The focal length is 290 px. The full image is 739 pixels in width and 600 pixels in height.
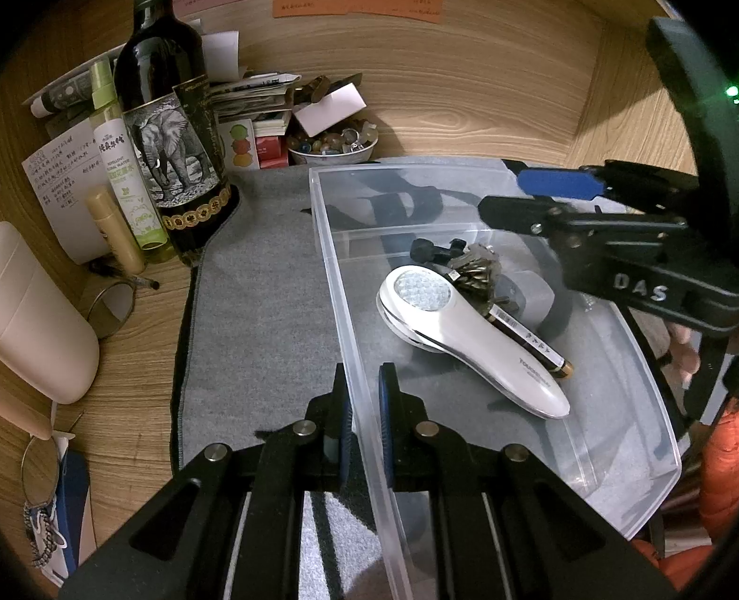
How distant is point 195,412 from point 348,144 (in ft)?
0.94

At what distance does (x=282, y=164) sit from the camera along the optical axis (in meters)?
0.26

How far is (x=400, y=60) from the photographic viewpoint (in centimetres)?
28.0

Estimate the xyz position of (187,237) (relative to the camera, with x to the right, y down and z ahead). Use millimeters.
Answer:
(-152, -52, 204)

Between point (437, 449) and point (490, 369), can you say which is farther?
point (490, 369)

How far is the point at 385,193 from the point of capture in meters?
0.20

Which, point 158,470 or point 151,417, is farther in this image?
point 151,417

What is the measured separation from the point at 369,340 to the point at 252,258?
0.12 metres

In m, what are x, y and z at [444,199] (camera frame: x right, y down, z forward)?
(0.060, -0.080, 0.216)

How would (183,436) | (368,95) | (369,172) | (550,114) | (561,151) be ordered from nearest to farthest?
(183,436), (369,172), (368,95), (550,114), (561,151)

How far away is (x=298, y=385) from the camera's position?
170 millimetres

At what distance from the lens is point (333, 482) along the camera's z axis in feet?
0.21

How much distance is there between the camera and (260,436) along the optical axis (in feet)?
0.48

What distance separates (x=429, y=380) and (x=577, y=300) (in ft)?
0.57

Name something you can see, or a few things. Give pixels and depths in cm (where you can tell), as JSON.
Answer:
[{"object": "spray bottle", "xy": [126, 168]}, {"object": "clear plastic bin", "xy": [626, 471]}, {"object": "dark wine bottle", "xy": [174, 136], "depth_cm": 13.9}, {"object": "grey mat", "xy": [269, 316], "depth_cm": 19.8}, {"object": "grey plug adapter", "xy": [532, 296], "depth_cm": 17.1}, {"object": "black pen-like stick", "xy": [532, 339], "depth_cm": 16.2}]

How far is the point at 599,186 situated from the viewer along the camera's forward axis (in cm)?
12.0

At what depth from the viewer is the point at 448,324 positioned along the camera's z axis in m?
0.16

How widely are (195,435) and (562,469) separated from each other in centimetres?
23.9
